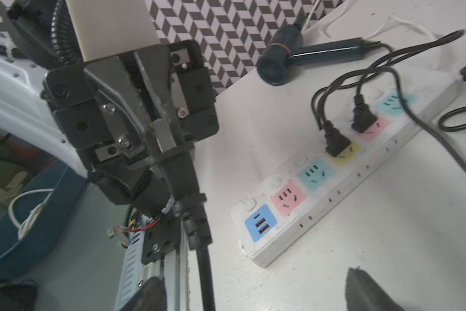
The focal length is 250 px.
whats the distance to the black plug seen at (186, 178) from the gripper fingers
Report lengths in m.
About 0.046 m
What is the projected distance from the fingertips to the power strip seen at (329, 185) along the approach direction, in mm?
About 168 mm
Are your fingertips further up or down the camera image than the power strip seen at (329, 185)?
Down
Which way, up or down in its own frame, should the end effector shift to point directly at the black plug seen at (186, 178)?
Up
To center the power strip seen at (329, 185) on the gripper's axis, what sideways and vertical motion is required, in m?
0.093 m right, then 0.079 m down
